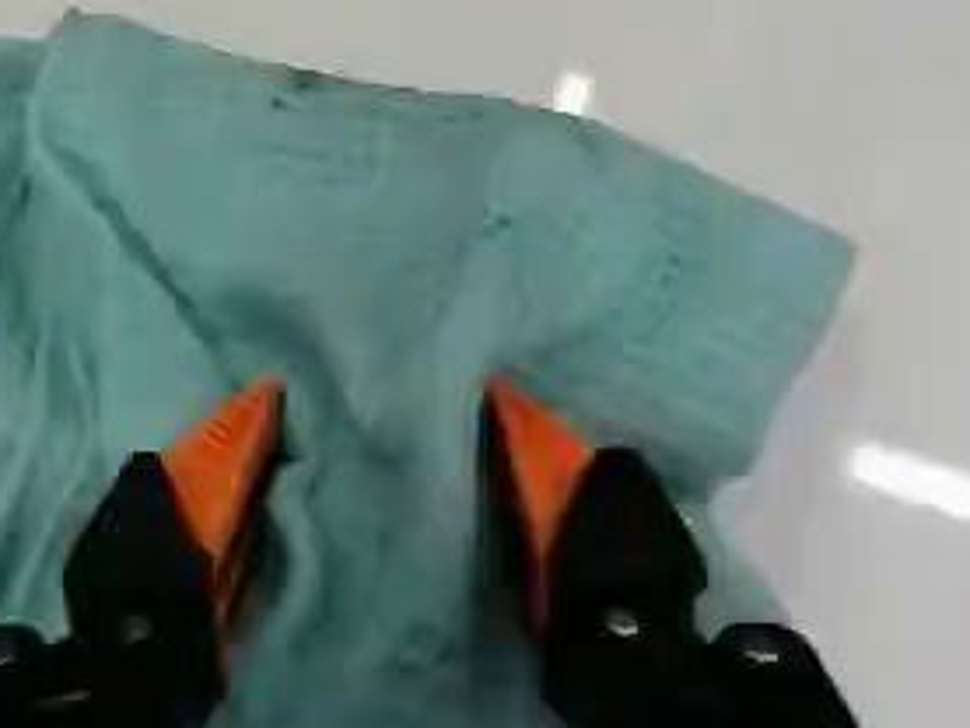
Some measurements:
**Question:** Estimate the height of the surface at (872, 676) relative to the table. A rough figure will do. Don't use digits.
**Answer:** Zero centimetres.

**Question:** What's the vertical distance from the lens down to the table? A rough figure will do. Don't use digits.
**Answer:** Nineteen centimetres.

